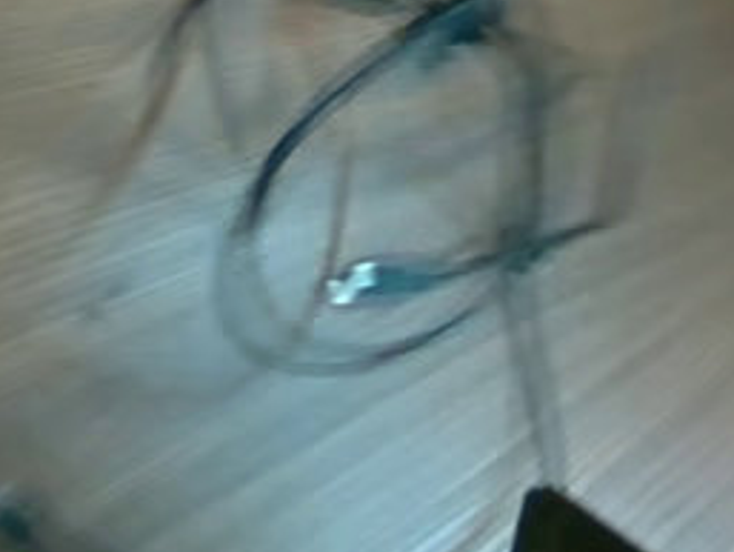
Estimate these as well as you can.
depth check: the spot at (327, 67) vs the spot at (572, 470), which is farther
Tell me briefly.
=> The more distant is the spot at (572, 470).
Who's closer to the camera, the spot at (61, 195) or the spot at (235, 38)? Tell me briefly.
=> The spot at (61, 195) is nearer.
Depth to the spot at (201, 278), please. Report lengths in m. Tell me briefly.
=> Around 0.257 m.
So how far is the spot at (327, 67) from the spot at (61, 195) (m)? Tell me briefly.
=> Estimated: 0.108 m.
